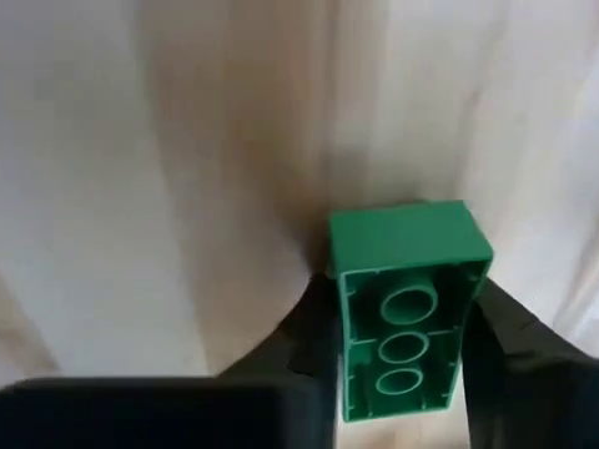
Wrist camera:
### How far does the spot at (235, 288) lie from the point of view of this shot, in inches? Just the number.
4.6

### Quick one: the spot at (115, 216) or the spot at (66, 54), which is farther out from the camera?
spot at (115, 216)

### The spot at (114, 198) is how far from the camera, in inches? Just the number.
3.8

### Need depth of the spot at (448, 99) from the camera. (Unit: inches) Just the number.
3.4

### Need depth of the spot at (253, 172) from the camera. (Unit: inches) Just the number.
3.7

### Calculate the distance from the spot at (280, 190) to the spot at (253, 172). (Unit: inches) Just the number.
0.3

